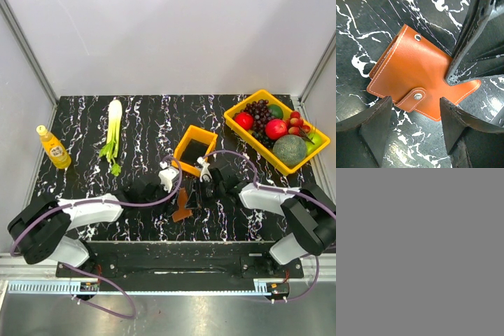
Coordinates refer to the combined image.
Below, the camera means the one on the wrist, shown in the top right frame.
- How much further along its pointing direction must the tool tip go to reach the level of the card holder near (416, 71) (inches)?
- About 0.7 in along the axis.
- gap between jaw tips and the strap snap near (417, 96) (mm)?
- That's about 5 mm.
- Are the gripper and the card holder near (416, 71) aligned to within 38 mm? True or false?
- true
